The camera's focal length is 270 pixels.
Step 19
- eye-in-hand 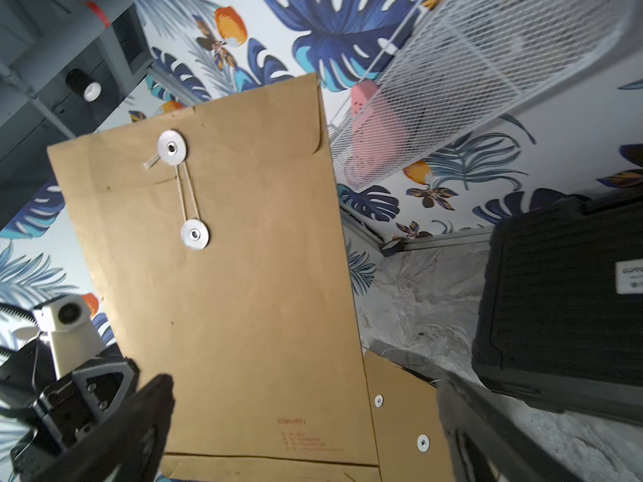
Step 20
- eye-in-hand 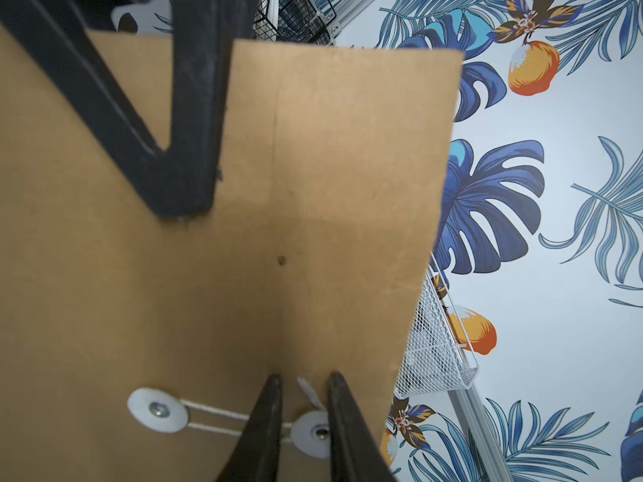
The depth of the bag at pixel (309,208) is 0.076 m.
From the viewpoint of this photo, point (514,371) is 0.479 m away.
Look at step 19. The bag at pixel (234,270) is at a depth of 0.215 m.
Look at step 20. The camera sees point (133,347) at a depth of 0.093 m.
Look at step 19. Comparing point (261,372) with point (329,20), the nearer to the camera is point (261,372).
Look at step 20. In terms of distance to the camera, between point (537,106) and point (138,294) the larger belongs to point (537,106).
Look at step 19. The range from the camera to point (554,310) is 0.366 m.
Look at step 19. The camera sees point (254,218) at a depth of 0.198 m.
